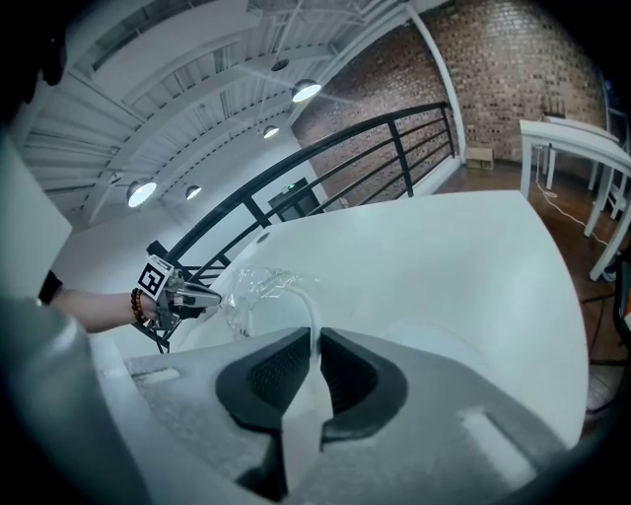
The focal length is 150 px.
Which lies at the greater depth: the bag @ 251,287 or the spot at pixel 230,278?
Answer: spot at pixel 230,278
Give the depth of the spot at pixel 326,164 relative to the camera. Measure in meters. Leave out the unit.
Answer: 4.636
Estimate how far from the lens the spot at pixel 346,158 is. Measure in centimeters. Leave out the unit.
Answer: 375.1
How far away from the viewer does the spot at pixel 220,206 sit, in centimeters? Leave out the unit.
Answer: 75.8
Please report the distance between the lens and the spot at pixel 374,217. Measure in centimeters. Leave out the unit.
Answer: 28.7
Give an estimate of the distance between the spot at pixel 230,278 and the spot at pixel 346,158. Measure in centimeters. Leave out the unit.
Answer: 444.2
